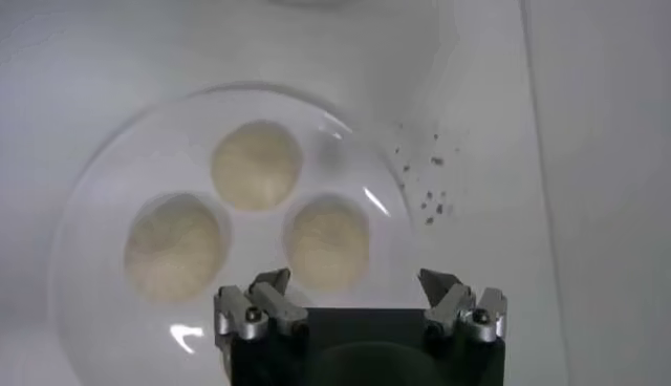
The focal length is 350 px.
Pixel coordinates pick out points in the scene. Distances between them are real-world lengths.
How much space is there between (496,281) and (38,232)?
0.454 meters

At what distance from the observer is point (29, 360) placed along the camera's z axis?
28.0 centimetres

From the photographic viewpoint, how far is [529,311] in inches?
15.73

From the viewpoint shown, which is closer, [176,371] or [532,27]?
[176,371]

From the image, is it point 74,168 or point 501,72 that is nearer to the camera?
point 74,168

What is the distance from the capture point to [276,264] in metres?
0.335

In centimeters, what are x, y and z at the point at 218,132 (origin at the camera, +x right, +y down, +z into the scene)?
(-11.6, -6.2, 33.2)

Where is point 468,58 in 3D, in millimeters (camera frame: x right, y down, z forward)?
(161, -173, 432)

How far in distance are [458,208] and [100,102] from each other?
384 mm

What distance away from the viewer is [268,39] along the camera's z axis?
0.374 metres

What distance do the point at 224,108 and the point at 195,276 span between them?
15.6 centimetres

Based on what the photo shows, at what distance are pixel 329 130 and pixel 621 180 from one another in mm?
298

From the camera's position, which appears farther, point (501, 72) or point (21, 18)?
point (501, 72)

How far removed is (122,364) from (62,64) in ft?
0.906

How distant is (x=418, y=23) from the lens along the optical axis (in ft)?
1.387

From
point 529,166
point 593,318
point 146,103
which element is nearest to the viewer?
point 146,103

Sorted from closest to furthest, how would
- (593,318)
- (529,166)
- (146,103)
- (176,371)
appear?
(176,371) < (146,103) < (593,318) < (529,166)

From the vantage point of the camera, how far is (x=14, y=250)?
0.290 m

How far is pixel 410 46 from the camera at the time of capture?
16.33 inches

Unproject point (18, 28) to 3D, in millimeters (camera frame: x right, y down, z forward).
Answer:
(-296, -155, 320)

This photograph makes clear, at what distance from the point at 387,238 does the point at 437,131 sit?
0.476 feet

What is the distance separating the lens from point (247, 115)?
336mm

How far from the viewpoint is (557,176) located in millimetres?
418
